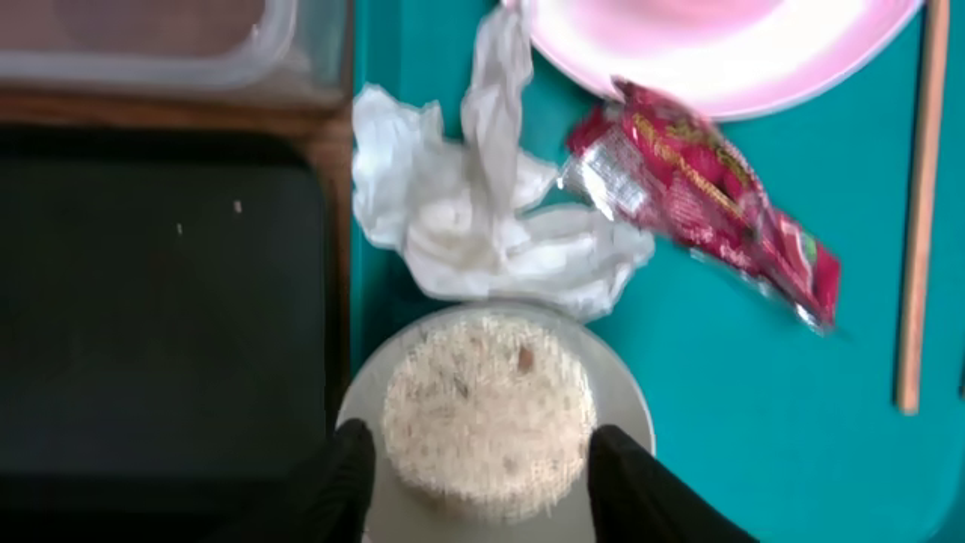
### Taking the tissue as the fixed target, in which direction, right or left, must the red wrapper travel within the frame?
left

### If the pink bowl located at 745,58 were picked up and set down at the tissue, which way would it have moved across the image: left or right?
left

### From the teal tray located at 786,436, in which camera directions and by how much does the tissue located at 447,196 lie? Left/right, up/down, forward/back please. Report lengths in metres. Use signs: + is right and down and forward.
(-0.157, -0.105, -0.058)

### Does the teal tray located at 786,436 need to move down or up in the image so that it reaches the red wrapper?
up

